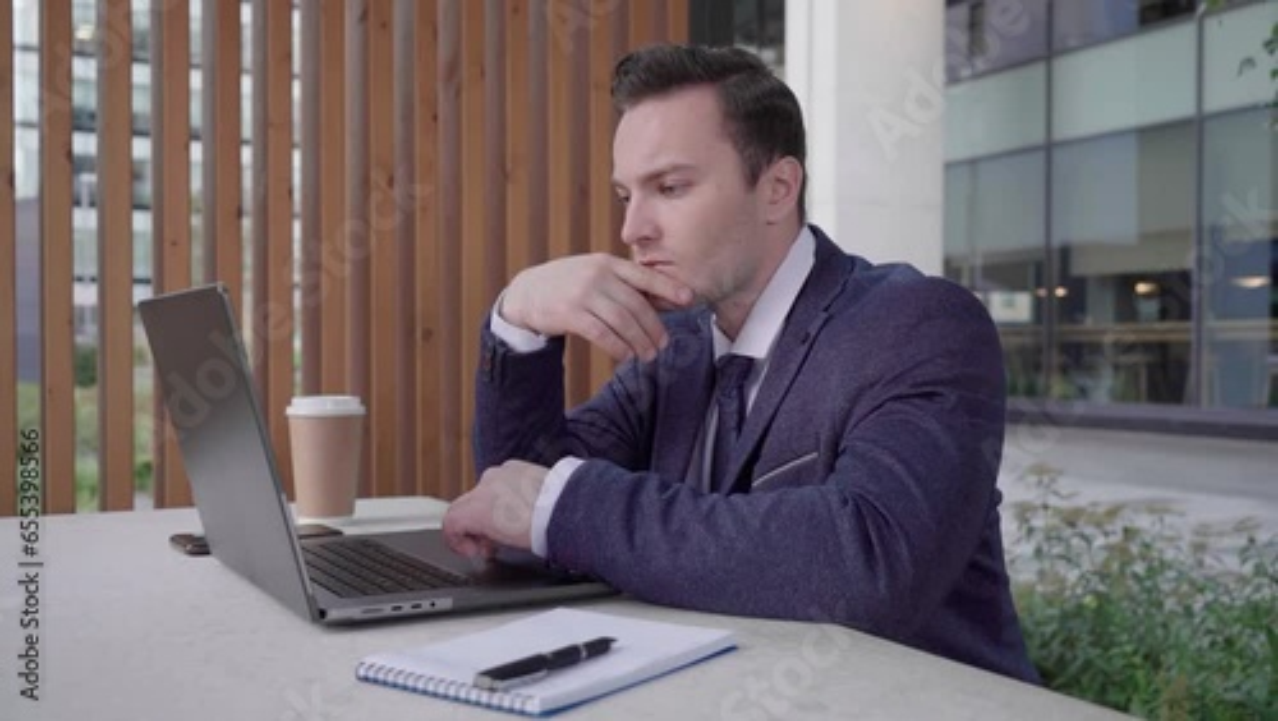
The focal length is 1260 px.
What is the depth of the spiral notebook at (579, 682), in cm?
86.2
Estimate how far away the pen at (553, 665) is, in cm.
81.2
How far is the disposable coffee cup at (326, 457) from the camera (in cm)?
167.1
